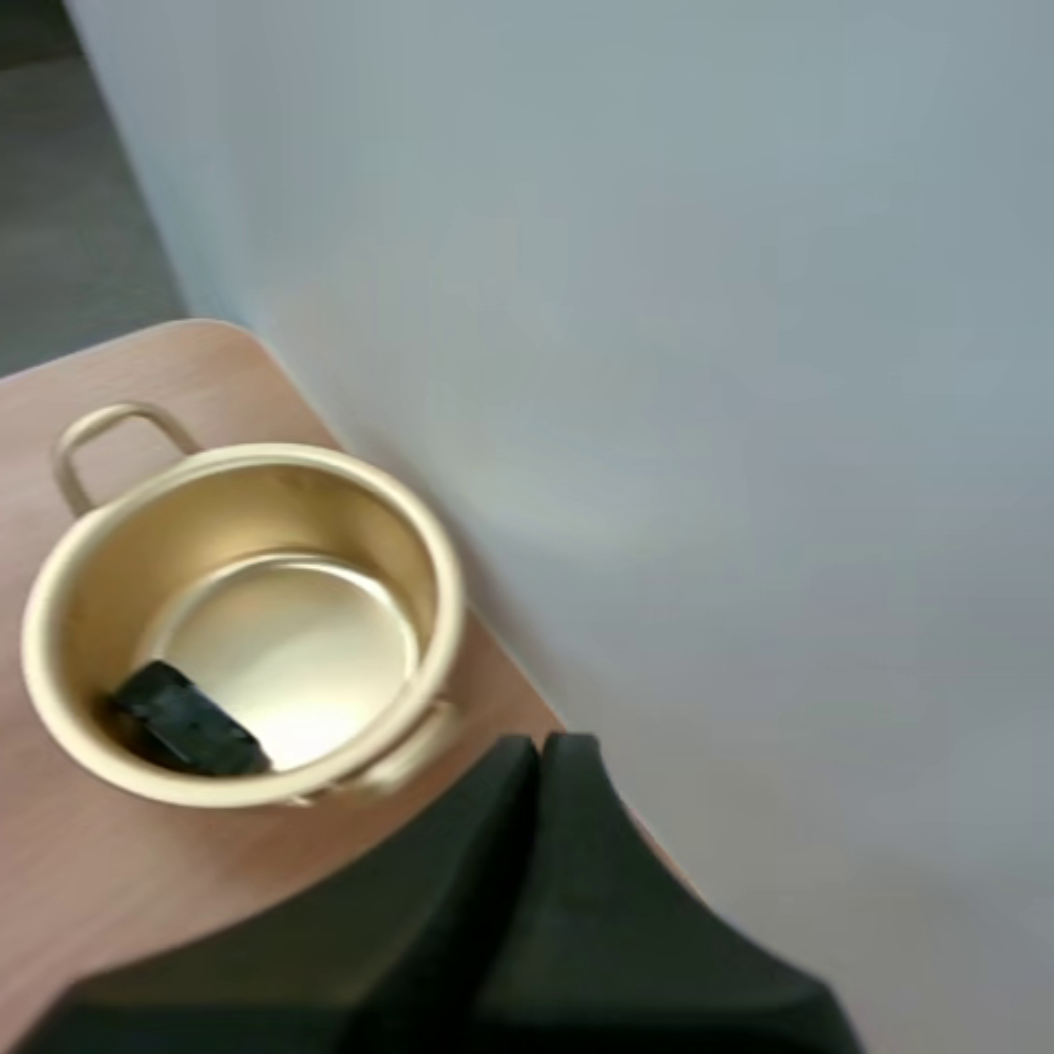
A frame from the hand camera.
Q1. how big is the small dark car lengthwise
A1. 5.8 centimeters.

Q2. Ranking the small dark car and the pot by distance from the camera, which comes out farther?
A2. The pot.

